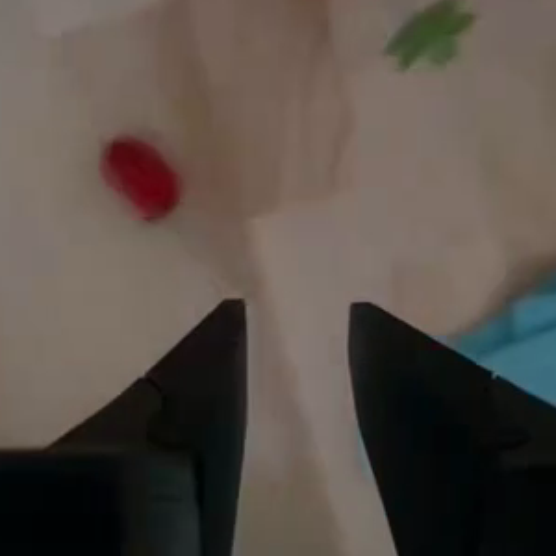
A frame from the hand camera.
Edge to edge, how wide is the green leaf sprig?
Approx. 2.1 cm.

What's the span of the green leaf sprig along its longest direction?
Approx. 3.2 cm.

